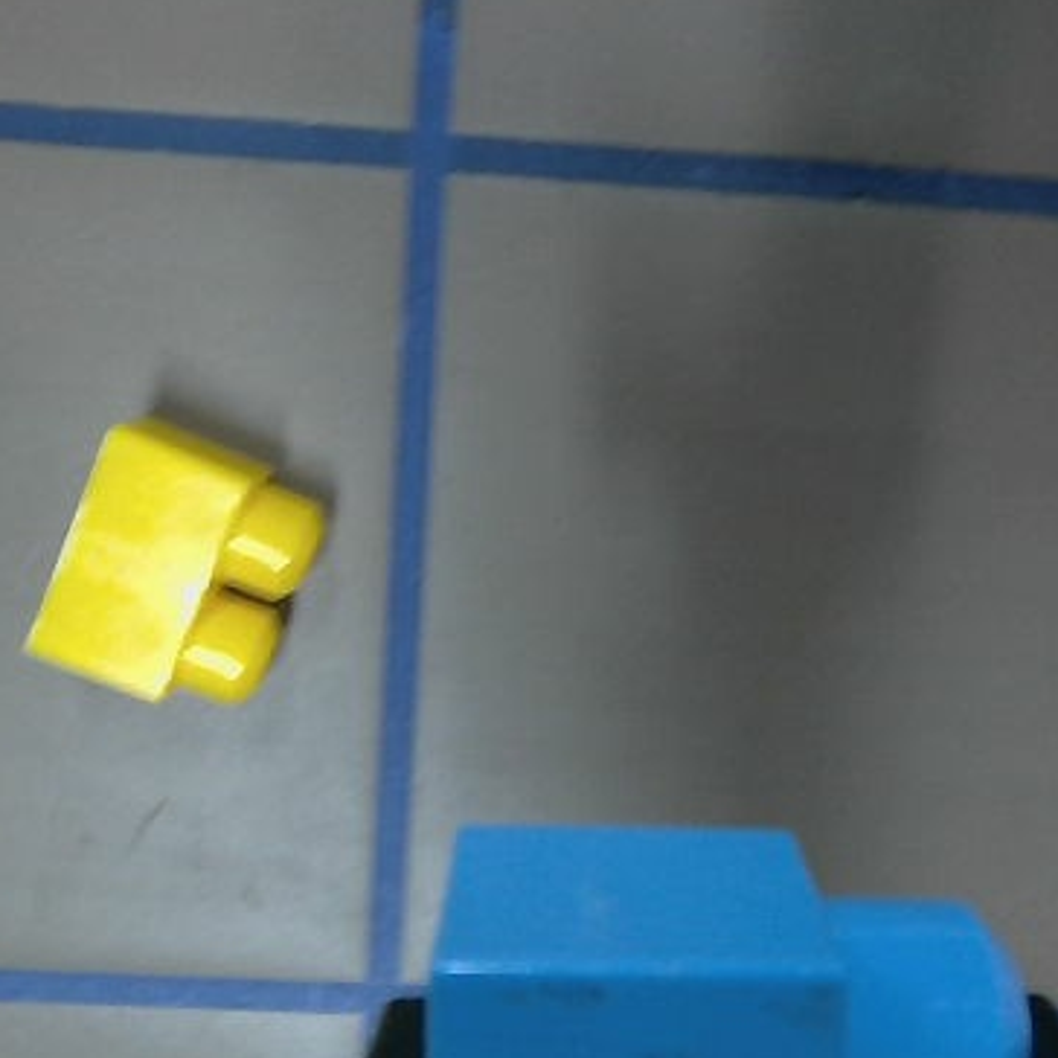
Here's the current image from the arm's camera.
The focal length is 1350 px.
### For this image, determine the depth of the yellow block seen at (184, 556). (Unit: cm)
approx. 34.4 centimeters

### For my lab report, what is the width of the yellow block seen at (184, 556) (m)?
approx. 0.061 meters

